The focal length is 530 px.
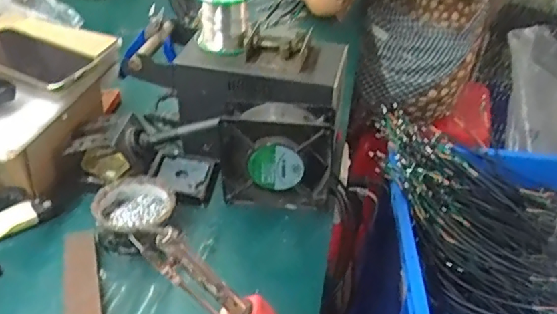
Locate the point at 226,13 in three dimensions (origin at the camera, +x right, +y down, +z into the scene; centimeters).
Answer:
(-5.8, -15.9, 58.6)

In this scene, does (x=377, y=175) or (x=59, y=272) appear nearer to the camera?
(x=59, y=272)

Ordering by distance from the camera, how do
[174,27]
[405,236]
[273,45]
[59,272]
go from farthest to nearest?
[405,236]
[174,27]
[273,45]
[59,272]

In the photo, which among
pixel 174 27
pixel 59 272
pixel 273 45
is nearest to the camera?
pixel 59 272

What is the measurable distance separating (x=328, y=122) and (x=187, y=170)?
0.192 metres

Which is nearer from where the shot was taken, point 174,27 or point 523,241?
point 174,27

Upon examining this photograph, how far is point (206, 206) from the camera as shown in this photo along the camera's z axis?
0.601 meters

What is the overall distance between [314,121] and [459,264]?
1.255ft

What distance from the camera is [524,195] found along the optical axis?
0.826 meters

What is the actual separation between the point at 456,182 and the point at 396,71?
321 millimetres

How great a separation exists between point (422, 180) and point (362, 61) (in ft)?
1.220

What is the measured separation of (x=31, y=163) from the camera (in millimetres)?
561

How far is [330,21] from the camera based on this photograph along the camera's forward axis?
3.387 feet

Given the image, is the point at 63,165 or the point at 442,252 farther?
the point at 442,252

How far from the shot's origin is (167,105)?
2.272 ft

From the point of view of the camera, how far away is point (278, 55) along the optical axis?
59.1cm

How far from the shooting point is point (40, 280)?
51.2 cm

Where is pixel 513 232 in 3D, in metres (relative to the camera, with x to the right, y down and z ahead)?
(0.351, 0.112, 0.786)

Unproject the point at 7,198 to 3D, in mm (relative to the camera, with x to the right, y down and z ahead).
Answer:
(-288, 44, 560)

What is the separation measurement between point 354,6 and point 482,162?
40.7cm

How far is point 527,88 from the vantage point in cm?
142.6

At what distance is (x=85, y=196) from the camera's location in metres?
0.609

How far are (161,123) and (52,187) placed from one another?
0.156 metres
